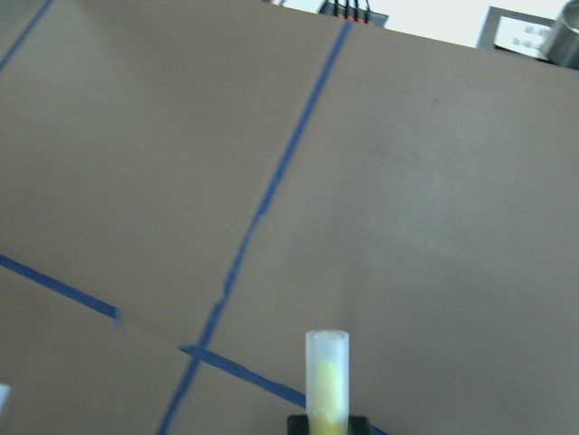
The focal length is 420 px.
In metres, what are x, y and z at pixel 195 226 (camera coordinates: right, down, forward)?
(-0.095, 0.010, 0.420)

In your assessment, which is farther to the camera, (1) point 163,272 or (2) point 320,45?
(2) point 320,45

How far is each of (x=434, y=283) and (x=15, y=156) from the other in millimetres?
473

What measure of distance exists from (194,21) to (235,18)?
0.176ft

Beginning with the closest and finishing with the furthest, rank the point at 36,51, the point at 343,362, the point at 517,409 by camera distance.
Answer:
the point at 343,362, the point at 517,409, the point at 36,51

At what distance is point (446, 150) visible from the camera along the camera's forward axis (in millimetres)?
420

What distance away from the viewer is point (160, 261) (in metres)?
0.41

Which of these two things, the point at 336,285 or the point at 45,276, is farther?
the point at 45,276

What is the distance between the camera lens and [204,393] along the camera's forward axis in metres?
0.36

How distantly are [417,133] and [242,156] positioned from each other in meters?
0.18

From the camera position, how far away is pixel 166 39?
0.52 m

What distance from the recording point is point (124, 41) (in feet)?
1.73

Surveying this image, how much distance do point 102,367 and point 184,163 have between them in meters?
0.21

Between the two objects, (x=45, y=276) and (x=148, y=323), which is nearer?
(x=148, y=323)

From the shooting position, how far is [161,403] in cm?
36.1

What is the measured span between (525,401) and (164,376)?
0.30 meters

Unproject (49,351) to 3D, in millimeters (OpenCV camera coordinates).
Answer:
(-224, 125, 388)

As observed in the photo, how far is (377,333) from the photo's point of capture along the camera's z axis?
1.190ft

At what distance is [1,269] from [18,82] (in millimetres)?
245

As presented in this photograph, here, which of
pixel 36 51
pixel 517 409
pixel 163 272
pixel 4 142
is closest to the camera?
pixel 517 409

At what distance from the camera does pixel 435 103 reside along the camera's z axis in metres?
0.44

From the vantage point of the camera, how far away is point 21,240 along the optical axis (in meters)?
0.44

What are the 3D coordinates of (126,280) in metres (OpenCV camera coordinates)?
(-0.160, 0.062, 0.407)
